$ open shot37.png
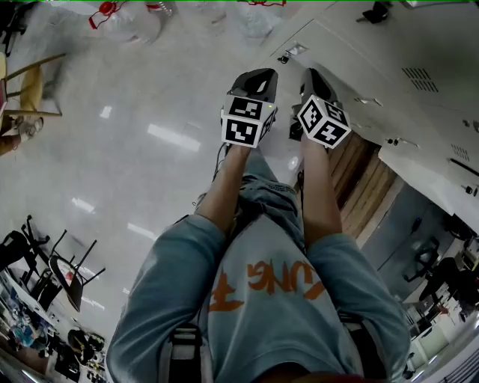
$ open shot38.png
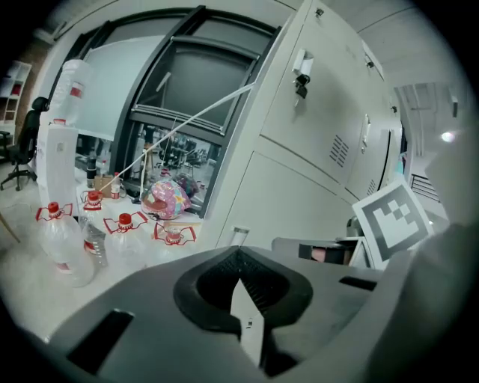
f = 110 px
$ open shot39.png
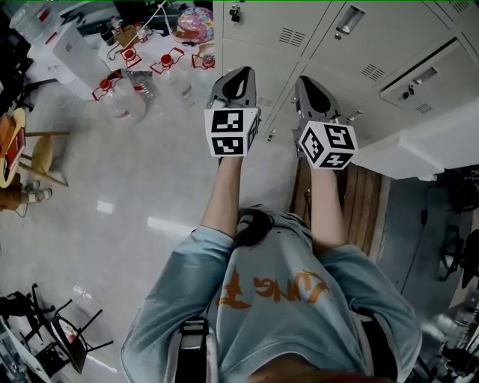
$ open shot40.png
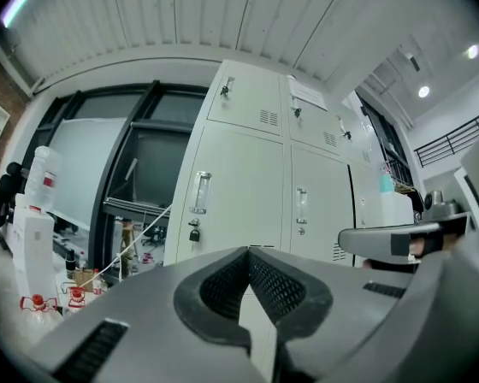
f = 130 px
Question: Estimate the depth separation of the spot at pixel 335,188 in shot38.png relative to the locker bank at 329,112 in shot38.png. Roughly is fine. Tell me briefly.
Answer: Something like 60mm.

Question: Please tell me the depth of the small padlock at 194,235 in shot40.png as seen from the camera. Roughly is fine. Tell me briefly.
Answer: I'd say 306mm.

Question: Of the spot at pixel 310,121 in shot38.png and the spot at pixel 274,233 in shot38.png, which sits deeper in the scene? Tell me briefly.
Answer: It's the spot at pixel 274,233 in shot38.png.

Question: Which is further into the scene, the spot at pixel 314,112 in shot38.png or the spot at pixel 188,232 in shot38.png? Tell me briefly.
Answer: Farther: the spot at pixel 188,232 in shot38.png

